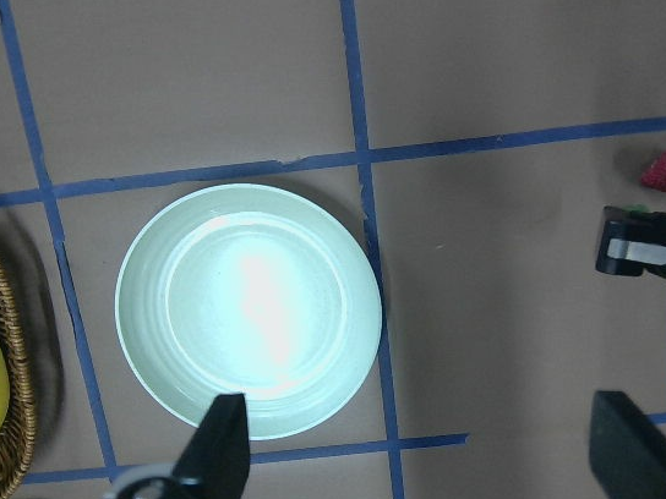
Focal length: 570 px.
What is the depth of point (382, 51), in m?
0.41
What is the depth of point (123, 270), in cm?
41.7
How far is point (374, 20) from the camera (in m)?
0.40
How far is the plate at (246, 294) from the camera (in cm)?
42.1
